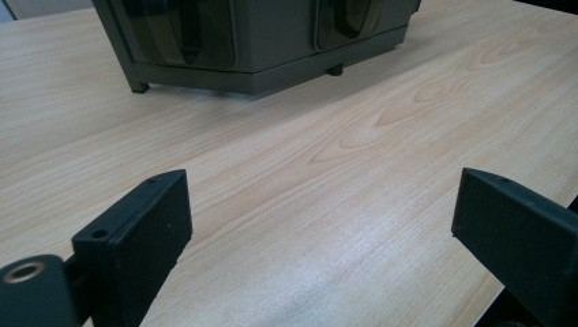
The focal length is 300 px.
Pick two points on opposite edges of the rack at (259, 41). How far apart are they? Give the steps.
Real size ≈ 28.2 cm
Edges: (112, 47), (394, 47)
Size in the image = 394 - 112 = 282 px
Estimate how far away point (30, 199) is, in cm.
17.7
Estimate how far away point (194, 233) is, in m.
0.164
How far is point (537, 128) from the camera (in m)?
0.236
